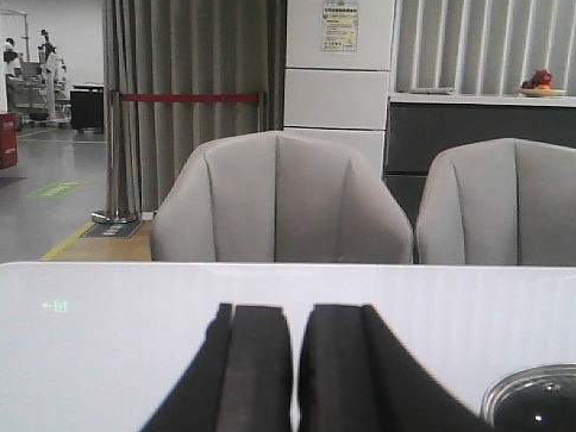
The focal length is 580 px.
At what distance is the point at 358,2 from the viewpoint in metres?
3.134

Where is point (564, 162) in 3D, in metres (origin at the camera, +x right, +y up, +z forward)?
(0.573, 0.111, 1.209)

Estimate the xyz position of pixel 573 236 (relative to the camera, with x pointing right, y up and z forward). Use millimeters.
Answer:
(577, -41, 1183)

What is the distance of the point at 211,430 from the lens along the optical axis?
3.09 inches

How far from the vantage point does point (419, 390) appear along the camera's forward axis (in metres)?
0.086

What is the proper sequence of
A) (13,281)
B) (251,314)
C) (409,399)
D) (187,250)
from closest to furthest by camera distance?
(409,399) → (251,314) → (13,281) → (187,250)

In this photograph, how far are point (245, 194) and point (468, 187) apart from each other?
454 mm

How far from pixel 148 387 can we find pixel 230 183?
0.651m

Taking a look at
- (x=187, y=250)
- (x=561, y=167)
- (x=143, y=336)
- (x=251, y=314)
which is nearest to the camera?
(x=251, y=314)

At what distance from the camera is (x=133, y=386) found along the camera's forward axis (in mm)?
539

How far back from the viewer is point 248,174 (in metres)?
1.167

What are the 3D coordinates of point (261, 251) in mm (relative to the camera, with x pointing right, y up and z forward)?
(-54, -72, 1174)

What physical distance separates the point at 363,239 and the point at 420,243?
0.107 m

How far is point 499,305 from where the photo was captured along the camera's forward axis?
757 millimetres

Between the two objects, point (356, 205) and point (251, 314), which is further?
point (356, 205)

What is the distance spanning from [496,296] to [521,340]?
0.132 meters

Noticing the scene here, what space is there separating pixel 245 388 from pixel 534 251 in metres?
1.231

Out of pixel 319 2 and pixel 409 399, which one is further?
pixel 319 2

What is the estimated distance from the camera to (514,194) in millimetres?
1222

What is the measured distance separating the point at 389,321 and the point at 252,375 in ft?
2.042

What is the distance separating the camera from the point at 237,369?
0.307 ft

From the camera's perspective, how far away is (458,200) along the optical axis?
118.0cm

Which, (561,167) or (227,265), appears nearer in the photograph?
(227,265)
